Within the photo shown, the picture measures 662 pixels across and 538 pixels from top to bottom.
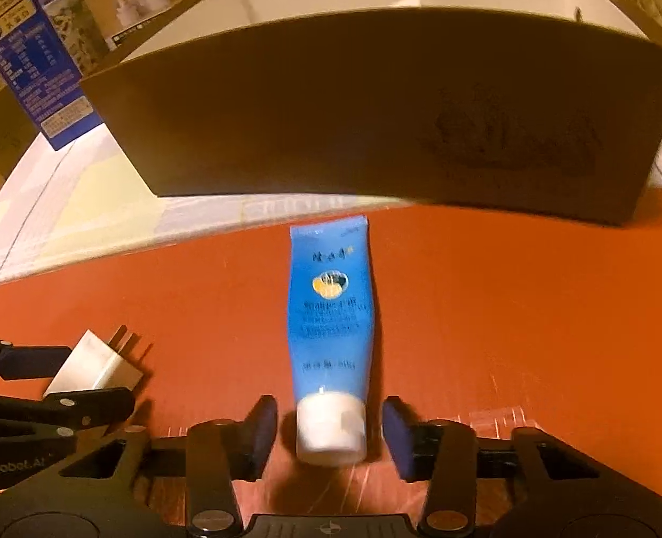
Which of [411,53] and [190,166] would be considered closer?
[411,53]

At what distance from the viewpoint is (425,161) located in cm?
20.6

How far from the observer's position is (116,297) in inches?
9.54

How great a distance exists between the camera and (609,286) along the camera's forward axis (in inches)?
6.84

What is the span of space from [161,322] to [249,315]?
0.193ft

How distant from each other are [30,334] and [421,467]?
30.1cm

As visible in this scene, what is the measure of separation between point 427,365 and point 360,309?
40mm

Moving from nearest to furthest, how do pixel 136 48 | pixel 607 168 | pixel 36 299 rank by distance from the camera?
pixel 607 168 → pixel 136 48 → pixel 36 299

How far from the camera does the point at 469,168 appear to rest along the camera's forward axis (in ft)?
0.66

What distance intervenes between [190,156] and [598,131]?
0.24m

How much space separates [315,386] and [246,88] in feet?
0.50

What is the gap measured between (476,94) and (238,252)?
0.527 ft

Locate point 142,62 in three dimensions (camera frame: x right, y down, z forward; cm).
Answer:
(-10.4, -11.8, 18.4)

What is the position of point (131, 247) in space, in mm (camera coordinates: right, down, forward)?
(-147, -19, 268)

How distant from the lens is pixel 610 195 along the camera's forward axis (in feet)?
0.58

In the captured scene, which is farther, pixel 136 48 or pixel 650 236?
pixel 136 48

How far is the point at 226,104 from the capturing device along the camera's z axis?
0.20 m

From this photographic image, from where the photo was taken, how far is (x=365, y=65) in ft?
0.54

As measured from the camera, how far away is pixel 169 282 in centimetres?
23.8

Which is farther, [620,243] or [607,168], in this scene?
[620,243]

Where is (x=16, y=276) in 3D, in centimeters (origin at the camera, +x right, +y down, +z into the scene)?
(-29.9, -0.2, 29.3)

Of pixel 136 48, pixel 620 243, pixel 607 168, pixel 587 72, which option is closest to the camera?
pixel 587 72

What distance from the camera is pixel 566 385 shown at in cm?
15.1
